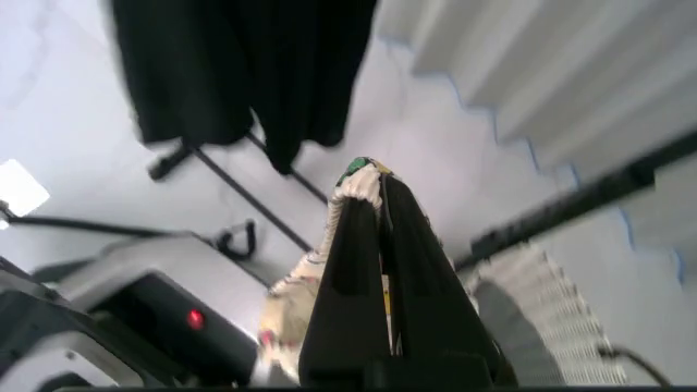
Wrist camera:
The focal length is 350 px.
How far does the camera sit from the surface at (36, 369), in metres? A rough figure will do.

That's 0.36 m.

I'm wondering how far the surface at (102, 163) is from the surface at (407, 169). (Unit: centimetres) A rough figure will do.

Best guess: 86 cm.

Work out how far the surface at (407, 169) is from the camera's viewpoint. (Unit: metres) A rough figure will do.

Looks like 1.11 m.

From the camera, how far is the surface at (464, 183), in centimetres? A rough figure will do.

The surface at (464, 183) sits about 113 cm away.

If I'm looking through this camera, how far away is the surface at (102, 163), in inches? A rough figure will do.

Approximately 37 in.

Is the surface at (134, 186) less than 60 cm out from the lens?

No

